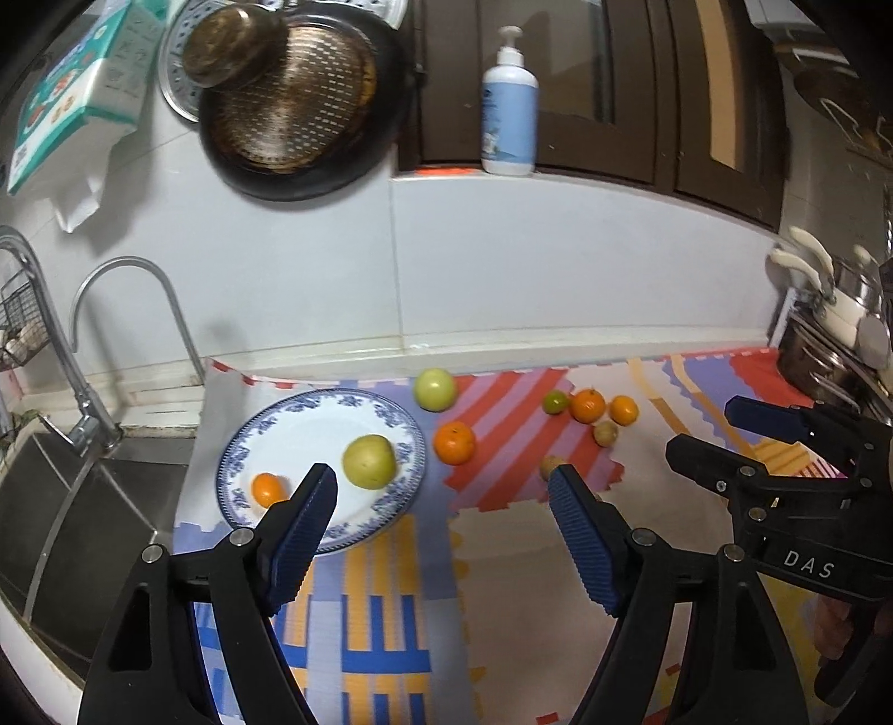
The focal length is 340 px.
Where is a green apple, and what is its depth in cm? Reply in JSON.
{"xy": [435, 390], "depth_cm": 36.8}
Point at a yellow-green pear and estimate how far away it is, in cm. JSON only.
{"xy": [369, 462], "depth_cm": 27.3}
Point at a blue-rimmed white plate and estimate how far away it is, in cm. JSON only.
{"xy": [289, 424], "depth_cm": 36.1}
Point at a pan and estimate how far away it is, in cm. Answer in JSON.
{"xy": [301, 112], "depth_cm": 21.4}
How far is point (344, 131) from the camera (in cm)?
23.4
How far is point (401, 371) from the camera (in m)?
0.417
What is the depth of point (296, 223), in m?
0.314
